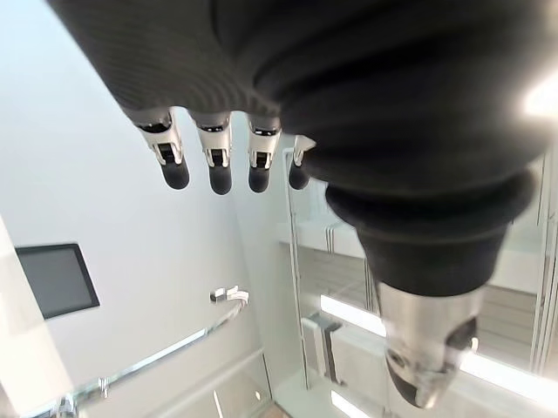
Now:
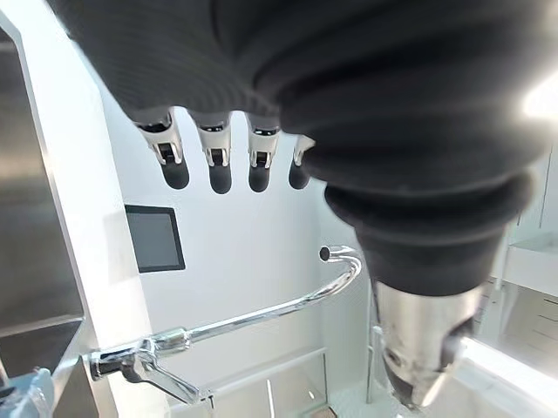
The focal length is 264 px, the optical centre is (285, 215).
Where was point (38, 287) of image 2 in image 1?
out of view
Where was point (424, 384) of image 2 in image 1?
on the gripper
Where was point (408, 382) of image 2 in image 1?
on the gripper
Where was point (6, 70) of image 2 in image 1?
out of view
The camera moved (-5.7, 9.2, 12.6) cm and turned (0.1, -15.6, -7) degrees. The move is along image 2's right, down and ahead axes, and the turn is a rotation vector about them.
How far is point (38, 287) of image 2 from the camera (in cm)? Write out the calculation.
Same point in image 1: out of view, so can't triangulate
Depth by eye ≈ 34.5 cm
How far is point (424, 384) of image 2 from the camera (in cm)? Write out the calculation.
Same point in image 1: it moves with the camera, so can't triangulate
Depth by eye ≈ 9.0 cm
